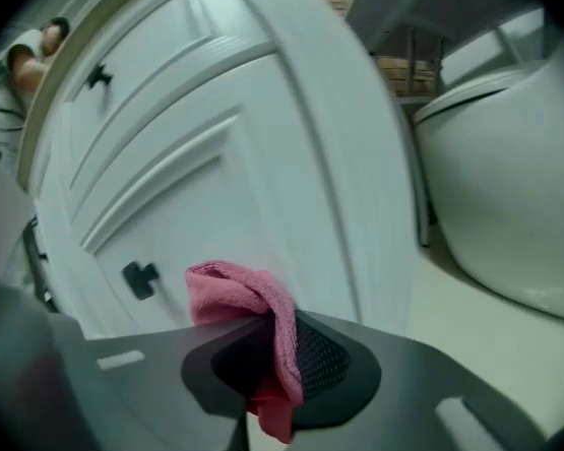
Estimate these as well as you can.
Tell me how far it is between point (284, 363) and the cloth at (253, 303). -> About 5.1 centimeters
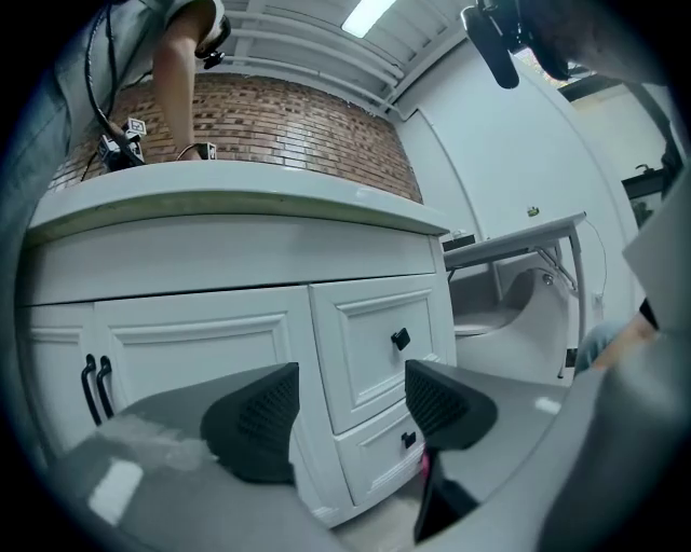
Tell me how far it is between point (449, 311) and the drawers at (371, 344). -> About 24.5 centimeters
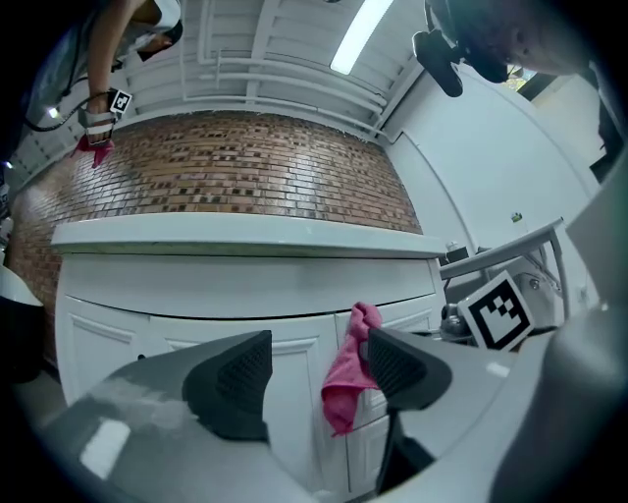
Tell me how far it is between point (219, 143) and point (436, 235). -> About 183.5 centimeters
